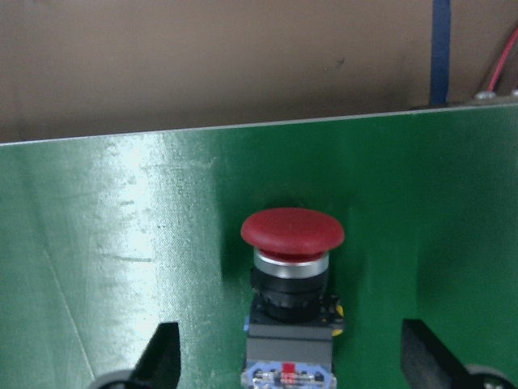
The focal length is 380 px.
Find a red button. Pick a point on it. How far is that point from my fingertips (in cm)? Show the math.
Where the fingertips would meet: at (288, 330), depth ~ 16.0 cm
Red button: at (286, 232), depth ~ 14.7 cm
Forward = object depth - fingertip depth = 14.7 - 16.0 = -1.3 cm
Right of the fingertips ~ -0.2 cm
Down from the fingertips ~ -4.3 cm
Straight-line distance = sqrt(forward**2 + right**2 + down**2) = sqrt((-1.3)**2 + (-0.2)**2 + (-4.3)**2) = 4.5 cm
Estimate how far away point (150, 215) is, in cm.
17.1
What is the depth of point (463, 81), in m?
0.214
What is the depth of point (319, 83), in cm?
22.1
